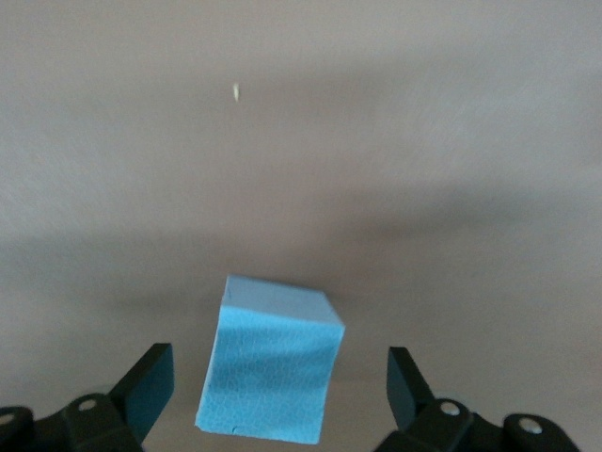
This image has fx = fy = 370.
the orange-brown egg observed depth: can't see any orange-brown egg
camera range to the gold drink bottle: no gold drink bottle in this image
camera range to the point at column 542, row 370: 244 mm
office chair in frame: no
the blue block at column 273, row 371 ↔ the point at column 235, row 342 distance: 22 mm
